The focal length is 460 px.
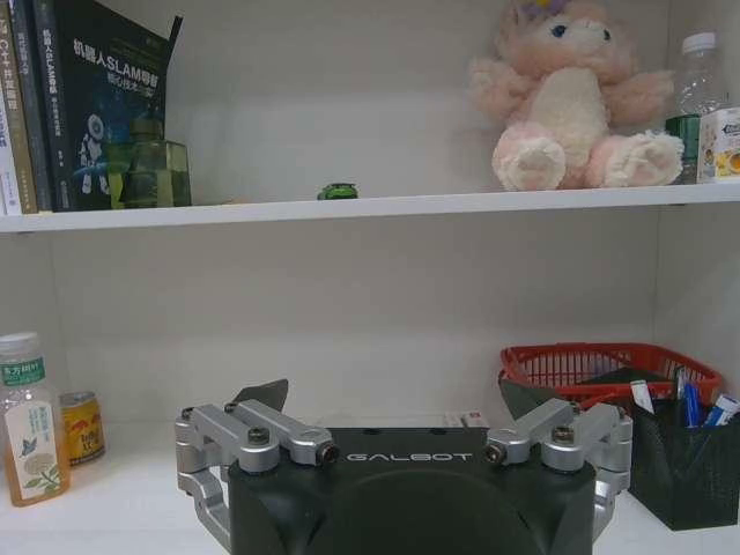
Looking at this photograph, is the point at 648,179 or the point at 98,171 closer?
the point at 648,179

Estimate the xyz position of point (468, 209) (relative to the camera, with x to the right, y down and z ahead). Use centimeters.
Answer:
(9.8, -7.6, 46.3)

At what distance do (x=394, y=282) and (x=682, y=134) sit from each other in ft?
1.38

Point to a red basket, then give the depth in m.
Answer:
[607, 364], 0.715 m

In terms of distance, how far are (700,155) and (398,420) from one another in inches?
21.41

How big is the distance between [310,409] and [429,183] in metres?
0.41

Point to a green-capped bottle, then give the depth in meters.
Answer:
[29,422], 0.537 meters

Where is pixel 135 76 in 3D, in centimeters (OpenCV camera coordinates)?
(-32.9, -28.9, 63.0)

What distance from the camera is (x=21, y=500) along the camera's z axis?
0.54 meters

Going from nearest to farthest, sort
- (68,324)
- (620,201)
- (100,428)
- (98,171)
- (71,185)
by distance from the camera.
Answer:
(620,201) → (71,185) → (98,171) → (100,428) → (68,324)

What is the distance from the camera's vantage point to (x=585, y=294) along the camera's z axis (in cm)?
71.2

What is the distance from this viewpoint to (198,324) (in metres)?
0.74

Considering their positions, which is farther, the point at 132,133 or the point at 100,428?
the point at 100,428

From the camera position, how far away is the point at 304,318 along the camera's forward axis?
73.4cm

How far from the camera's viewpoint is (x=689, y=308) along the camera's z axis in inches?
24.66

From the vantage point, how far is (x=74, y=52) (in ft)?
1.74

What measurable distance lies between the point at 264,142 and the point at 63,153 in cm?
26.7

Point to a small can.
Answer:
[81,427]

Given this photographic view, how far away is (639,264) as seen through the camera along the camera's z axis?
0.70 metres

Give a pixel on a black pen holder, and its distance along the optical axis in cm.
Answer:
(682,468), 45.3 cm

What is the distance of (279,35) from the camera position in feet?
2.20
